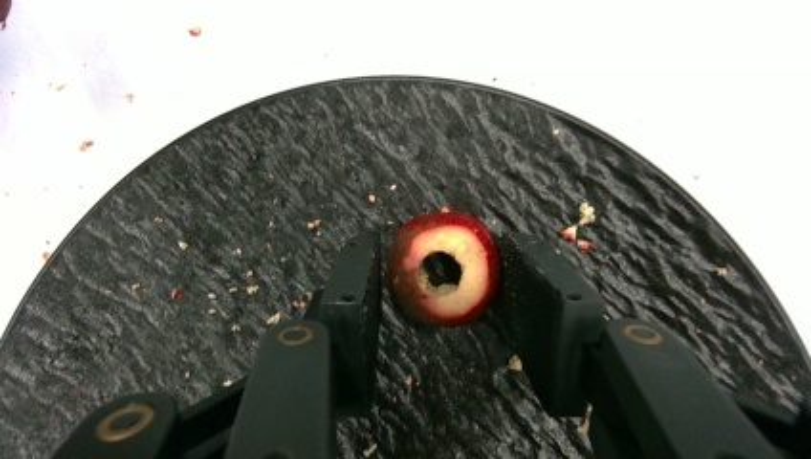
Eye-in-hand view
open gripper how much for the cored apple slice near (440, 268), in centimetres? No need to be exact. Leave out the unit. 2
Guess how far the cored apple slice near (440, 268) is from the lens. Measure in centimetres. No need to be exact. Leave out the unit. 9
